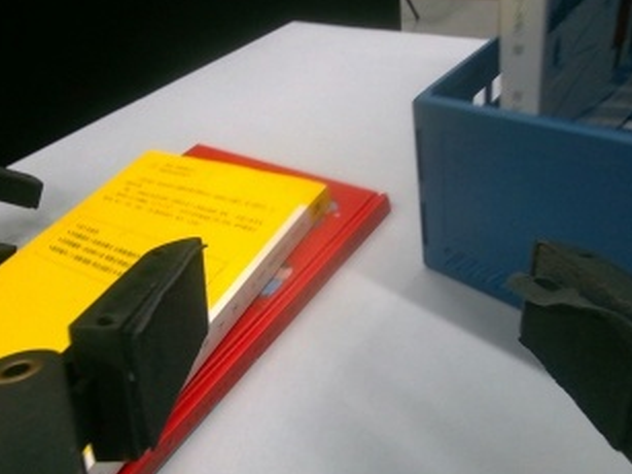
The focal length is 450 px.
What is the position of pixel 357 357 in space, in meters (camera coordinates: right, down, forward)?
(0.018, 0.052, 0.192)

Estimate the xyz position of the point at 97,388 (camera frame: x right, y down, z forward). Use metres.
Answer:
(-0.032, 0.022, 0.065)

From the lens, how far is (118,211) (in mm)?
264

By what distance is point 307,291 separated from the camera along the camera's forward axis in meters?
0.217

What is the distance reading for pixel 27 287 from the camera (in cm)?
22.7

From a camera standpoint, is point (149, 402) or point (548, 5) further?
point (548, 5)

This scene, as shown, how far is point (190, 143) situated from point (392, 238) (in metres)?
0.214

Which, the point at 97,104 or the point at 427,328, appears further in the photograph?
the point at 97,104

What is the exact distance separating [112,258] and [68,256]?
28 mm

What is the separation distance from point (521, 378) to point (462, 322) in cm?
3.3

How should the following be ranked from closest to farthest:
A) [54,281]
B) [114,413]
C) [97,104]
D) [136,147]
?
1. [114,413]
2. [54,281]
3. [136,147]
4. [97,104]

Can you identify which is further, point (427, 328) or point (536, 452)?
point (427, 328)

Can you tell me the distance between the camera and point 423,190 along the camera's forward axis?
191mm

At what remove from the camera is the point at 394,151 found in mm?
306

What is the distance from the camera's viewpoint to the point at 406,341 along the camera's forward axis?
7.61 inches

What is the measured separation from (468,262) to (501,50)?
0.088 metres

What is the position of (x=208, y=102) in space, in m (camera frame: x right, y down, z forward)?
(-0.104, -0.132, 0.437)

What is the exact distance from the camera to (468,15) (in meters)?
2.311

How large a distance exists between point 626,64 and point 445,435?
21.7cm

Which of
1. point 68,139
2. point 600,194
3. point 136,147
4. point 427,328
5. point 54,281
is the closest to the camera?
point 600,194

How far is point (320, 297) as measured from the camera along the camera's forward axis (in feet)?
0.727

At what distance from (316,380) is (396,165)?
0.521ft

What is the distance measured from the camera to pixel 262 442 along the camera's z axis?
0.568 ft
